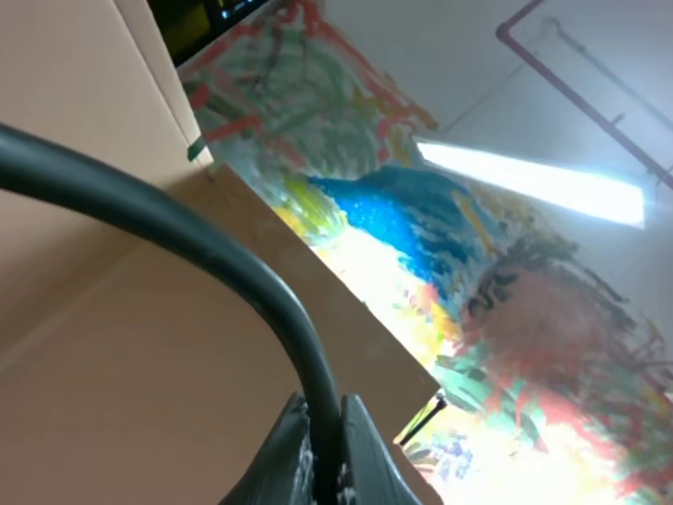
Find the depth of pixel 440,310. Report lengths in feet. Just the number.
7.5
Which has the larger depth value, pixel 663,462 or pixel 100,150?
pixel 663,462
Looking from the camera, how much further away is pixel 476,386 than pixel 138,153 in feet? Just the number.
5.0
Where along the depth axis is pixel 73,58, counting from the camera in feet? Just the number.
1.6
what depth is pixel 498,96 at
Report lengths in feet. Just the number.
7.1
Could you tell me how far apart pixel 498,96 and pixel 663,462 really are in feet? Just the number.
6.3
